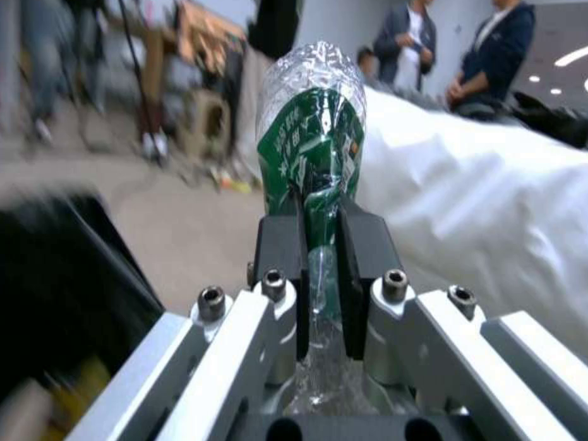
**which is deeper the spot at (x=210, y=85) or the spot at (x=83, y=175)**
The spot at (x=210, y=85) is deeper.

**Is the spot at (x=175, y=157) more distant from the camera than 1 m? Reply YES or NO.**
YES

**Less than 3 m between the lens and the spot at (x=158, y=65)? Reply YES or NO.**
YES

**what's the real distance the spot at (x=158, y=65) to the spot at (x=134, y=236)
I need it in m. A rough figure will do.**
About 1.6 m, straight-line.

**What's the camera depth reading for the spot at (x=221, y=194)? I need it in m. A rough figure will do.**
The camera is 1.9 m from the spot at (x=221, y=194).

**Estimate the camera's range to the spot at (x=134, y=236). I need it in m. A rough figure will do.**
It's about 1.2 m away.

